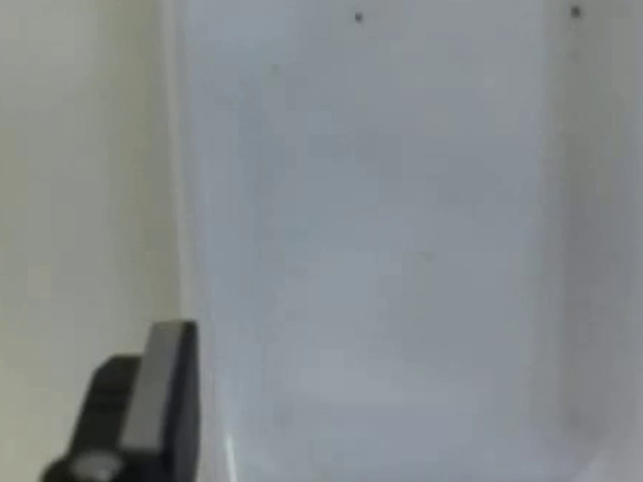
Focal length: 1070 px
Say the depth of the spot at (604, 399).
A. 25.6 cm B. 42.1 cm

A

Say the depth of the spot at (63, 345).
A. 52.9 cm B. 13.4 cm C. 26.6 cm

C

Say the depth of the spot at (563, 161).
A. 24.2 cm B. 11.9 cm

A

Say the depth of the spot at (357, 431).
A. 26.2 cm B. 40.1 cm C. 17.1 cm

A

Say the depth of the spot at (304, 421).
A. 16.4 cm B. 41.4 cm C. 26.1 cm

C

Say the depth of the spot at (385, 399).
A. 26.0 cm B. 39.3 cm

A

